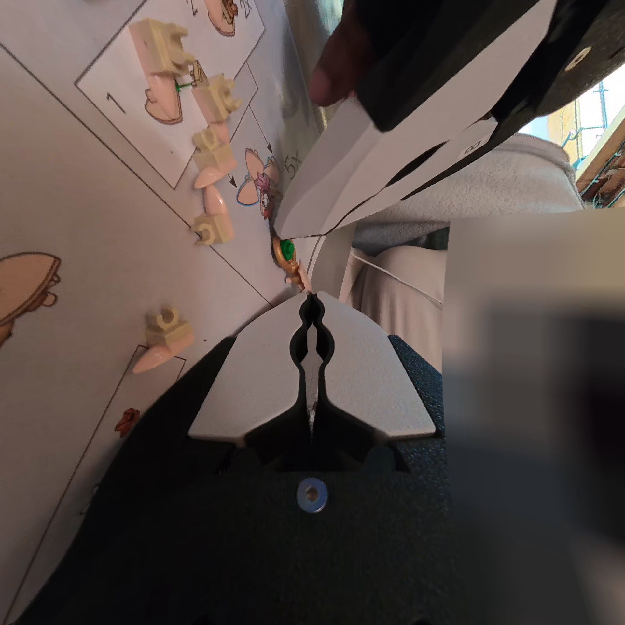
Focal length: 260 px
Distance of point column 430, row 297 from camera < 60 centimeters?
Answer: Yep.
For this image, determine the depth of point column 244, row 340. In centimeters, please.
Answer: 9.5 centimeters.
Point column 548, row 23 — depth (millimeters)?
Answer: 60 millimeters.
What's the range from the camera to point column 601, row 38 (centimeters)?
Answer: 7.2 centimeters.
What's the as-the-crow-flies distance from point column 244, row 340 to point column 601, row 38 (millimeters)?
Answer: 136 millimeters.
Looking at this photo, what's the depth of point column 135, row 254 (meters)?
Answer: 0.064 meters.
